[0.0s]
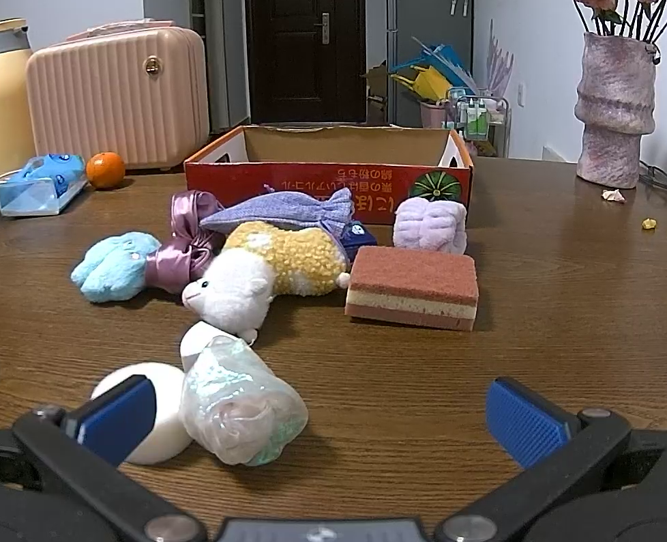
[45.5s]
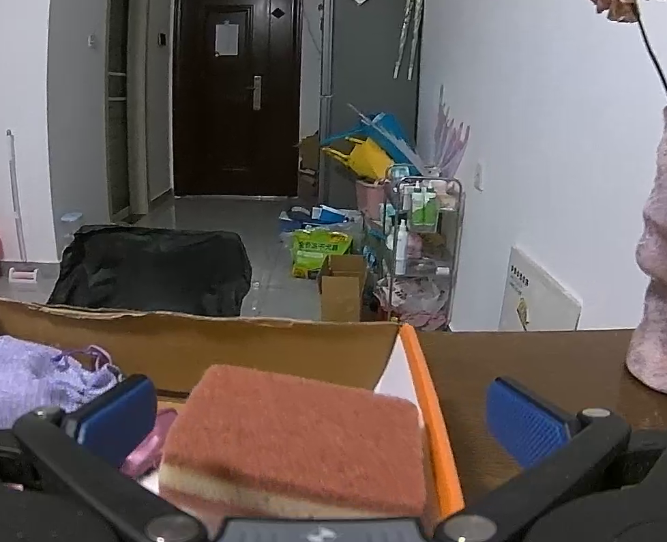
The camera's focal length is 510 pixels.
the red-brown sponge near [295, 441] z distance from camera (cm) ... 18.8
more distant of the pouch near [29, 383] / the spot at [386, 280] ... spot at [386, 280]
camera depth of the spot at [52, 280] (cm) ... 249.0
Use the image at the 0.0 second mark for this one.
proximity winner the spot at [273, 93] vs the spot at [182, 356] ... spot at [182, 356]
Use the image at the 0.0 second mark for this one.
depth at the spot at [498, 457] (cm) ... 26.7
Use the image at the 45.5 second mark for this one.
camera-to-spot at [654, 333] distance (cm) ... 37.5
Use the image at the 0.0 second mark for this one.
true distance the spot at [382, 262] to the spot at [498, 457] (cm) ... 18.9
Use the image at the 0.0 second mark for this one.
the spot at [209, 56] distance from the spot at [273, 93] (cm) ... 105.7
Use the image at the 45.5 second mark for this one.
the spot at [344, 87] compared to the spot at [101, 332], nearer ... spot at [101, 332]
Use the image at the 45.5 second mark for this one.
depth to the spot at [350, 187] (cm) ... 285.8
